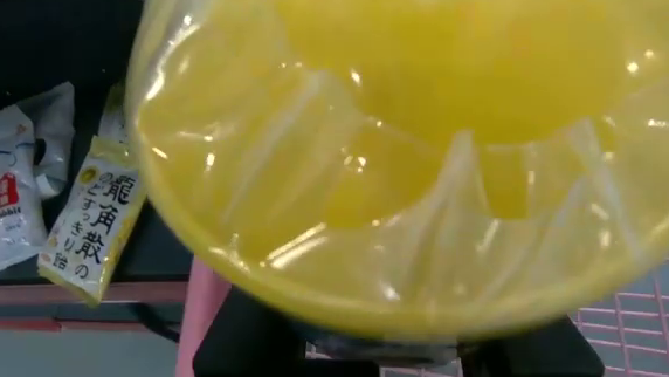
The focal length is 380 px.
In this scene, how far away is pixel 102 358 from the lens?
0.978 m

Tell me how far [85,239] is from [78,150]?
16.2cm

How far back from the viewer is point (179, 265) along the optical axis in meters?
0.441

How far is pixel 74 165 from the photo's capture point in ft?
1.806

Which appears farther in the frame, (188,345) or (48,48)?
(48,48)

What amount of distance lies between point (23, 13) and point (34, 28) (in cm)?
2.3

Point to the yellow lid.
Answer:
(438, 136)

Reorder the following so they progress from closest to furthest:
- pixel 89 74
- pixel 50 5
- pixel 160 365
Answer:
pixel 50 5 < pixel 89 74 < pixel 160 365

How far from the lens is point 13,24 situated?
1.569 feet

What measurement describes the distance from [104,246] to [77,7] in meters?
0.273

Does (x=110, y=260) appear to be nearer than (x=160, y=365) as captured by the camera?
Yes

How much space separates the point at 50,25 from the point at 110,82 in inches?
4.14

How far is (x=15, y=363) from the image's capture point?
1063mm

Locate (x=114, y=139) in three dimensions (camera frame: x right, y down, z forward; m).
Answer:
(-0.291, -0.064, 0.514)

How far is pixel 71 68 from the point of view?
1.790 ft

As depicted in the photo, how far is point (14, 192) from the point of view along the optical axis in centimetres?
50.8

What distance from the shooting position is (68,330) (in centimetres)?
102.3

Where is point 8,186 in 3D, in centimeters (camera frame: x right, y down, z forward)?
(-42.5, -0.2, 51.0)
